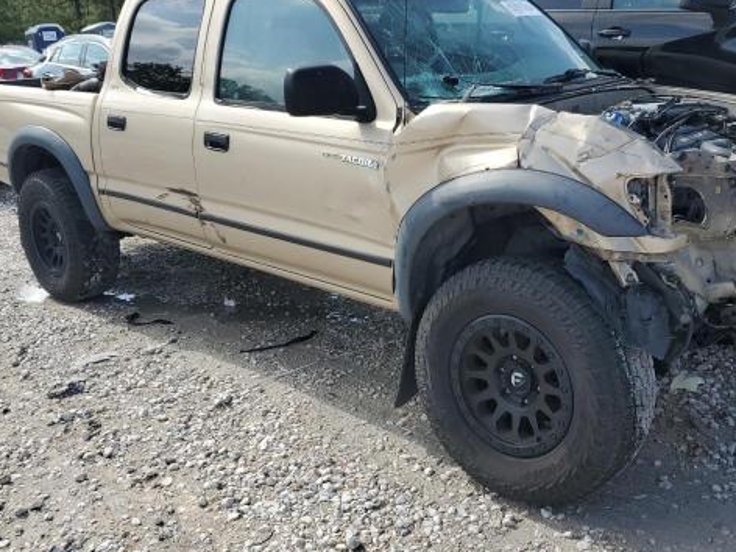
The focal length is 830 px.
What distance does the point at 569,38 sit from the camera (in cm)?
412

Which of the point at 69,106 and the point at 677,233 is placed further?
the point at 69,106

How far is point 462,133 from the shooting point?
2.92 metres

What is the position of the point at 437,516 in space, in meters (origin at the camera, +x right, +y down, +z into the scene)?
(0.25, 0.86, 2.96)

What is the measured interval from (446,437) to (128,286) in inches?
129

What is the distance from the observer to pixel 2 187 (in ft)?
32.0

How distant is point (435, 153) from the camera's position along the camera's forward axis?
3.01 meters

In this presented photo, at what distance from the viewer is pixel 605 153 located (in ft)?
8.43

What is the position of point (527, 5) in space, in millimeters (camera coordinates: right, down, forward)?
(813, -1377, 4116)

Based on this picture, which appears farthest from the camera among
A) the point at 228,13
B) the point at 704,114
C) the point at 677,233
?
the point at 228,13

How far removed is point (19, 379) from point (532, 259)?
9.21 feet

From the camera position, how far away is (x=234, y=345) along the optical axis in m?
4.56

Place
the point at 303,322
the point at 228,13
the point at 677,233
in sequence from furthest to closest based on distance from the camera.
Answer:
the point at 303,322, the point at 228,13, the point at 677,233

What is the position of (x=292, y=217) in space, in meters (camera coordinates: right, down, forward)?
(-0.33, -0.26, 3.68)

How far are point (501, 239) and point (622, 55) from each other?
3.64 m

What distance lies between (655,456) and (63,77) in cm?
438

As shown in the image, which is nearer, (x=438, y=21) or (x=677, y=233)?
(x=677, y=233)

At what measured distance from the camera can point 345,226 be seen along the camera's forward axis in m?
3.45

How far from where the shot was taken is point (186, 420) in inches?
148

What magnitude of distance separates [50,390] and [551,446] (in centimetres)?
256

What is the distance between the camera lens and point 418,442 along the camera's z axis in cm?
347

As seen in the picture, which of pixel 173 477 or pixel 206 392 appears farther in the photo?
pixel 206 392

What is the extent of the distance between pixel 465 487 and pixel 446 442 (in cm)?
19
